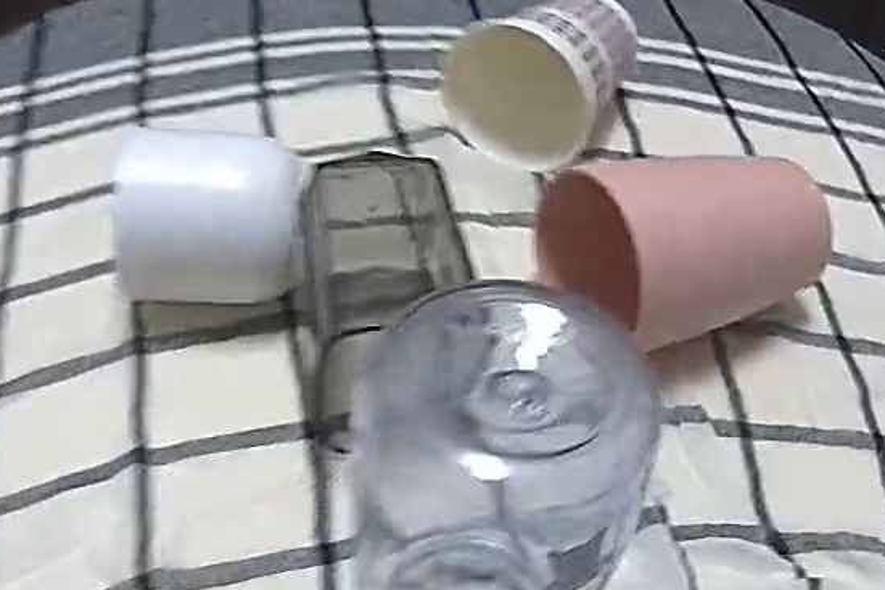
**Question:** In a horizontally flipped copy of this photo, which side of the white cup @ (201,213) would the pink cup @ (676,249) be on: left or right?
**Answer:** left

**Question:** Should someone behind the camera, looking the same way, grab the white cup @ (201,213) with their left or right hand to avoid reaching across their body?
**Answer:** left

